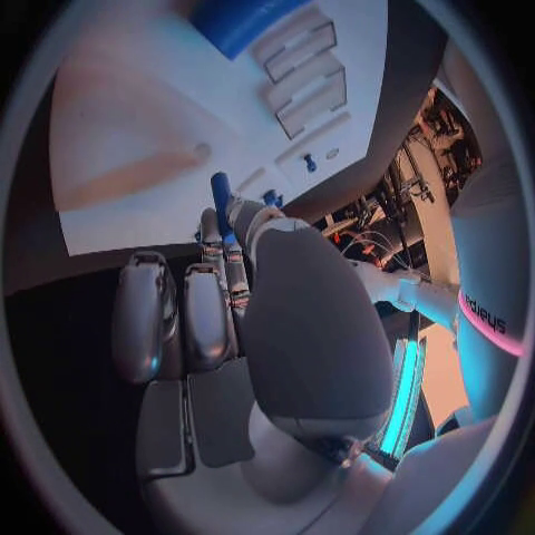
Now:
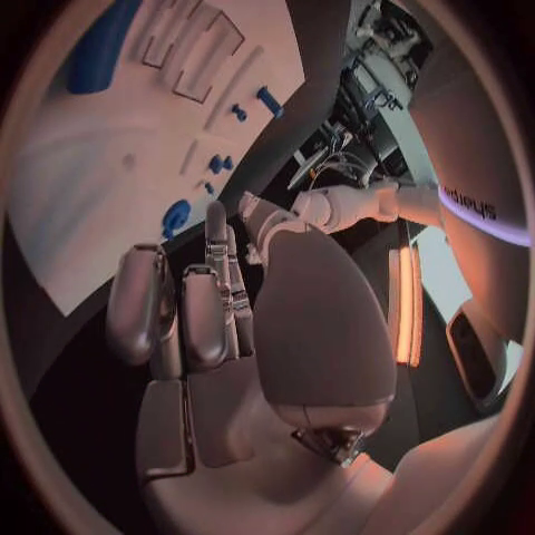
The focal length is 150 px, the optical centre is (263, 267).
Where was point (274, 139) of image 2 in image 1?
[320, 197]
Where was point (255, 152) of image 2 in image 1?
[302, 201]
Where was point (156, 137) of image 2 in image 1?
[236, 144]
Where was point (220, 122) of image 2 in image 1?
[291, 162]
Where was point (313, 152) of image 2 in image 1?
[343, 218]
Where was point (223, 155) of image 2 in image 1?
[278, 192]
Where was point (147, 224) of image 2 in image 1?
[187, 219]
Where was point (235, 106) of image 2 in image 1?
[308, 155]
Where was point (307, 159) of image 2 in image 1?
[335, 223]
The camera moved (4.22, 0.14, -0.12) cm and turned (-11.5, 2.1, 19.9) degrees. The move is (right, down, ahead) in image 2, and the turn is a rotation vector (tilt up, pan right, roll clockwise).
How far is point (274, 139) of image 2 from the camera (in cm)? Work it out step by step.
In image 1: (320, 197)
Lens distortion: too large to triangulate
Depth by eye ≈ 35.6 cm
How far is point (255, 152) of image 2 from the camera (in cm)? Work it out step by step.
In image 1: (302, 201)
Lens distortion: too large to triangulate
Depth by eye ≈ 33.6 cm
